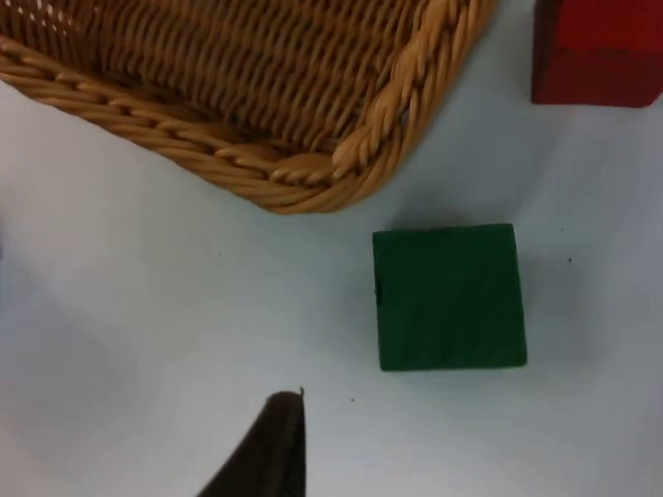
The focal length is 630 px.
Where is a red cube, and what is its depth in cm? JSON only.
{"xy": [597, 47], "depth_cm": 22.6}
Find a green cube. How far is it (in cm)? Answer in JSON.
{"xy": [448, 284], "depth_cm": 21.5}
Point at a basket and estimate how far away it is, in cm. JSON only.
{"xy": [293, 103], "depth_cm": 27.5}
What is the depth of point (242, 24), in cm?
28.6
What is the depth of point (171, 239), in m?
0.282
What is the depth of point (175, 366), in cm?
27.1
